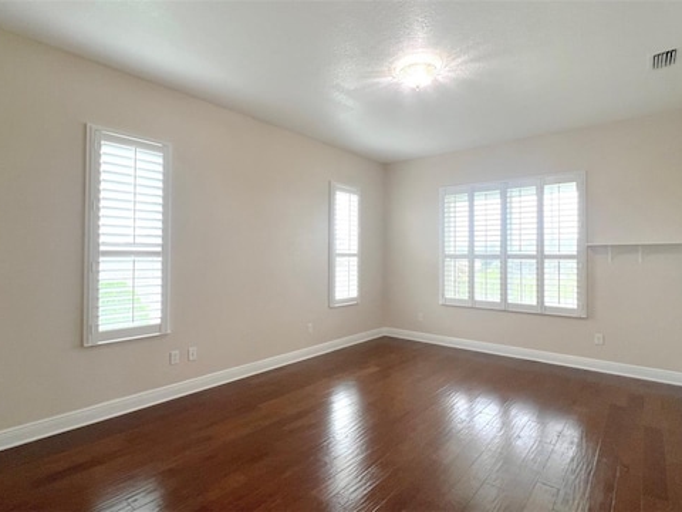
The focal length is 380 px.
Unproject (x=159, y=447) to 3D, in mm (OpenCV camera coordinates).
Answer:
(-1246, 1318, 2613)

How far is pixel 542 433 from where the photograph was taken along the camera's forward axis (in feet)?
9.17

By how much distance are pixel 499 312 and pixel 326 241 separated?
8.32 ft

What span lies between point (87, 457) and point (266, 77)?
3117 millimetres

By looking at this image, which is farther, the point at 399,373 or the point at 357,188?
the point at 357,188

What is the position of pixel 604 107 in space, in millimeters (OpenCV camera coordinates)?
(2702, -1520, 3822)

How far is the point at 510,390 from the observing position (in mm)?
3715

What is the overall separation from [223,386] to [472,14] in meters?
3.79

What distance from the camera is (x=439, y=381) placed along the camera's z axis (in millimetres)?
3962

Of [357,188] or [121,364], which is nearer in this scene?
[121,364]

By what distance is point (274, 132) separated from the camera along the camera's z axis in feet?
14.7

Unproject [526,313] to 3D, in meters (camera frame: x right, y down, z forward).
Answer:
(2.39, 0.74, 4.82)

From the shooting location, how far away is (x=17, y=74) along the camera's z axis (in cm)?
266

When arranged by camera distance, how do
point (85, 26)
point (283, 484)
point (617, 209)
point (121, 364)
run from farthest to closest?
point (617, 209), point (121, 364), point (85, 26), point (283, 484)

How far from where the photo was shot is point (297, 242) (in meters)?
4.79

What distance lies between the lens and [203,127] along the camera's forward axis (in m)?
3.77

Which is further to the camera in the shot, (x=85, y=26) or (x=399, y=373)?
(x=399, y=373)

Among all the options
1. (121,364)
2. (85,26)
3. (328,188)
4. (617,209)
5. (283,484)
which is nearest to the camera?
(283,484)

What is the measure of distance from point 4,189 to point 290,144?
2.83m

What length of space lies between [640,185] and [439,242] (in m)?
2.44

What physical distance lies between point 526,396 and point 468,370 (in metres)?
0.84

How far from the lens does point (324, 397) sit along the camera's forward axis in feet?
11.5

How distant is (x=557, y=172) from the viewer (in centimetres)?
460
